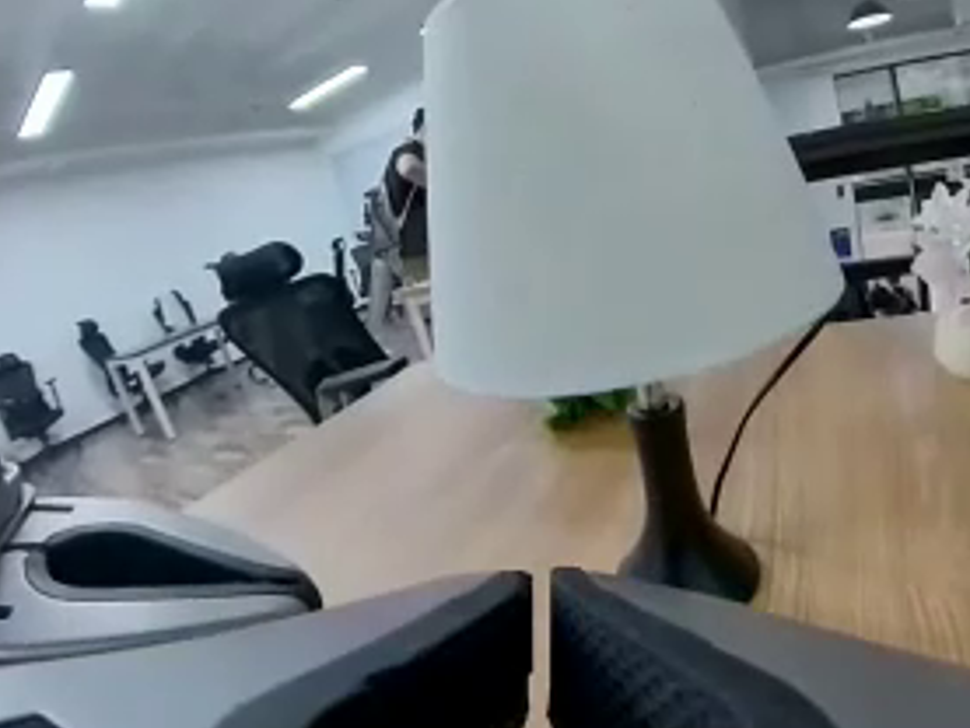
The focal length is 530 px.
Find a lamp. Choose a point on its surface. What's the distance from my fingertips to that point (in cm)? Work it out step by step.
Where the fingertips would meet: pixel (504, 561), depth ≈ 10.7 cm
Lamp: pixel (614, 197), depth ≈ 19.4 cm
Ahead = object depth - fingertip depth = 19.4 - 10.7 = 8.7 cm
Right of the fingertips ≈ 3.6 cm
Down from the fingertips ≈ -9.6 cm
Distance = √(ahead² + right² + down²) = √(8.7² + 3.6² + (-9.6)²) = 13.4 cm
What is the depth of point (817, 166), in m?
0.820
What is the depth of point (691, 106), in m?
0.195
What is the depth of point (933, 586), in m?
0.266
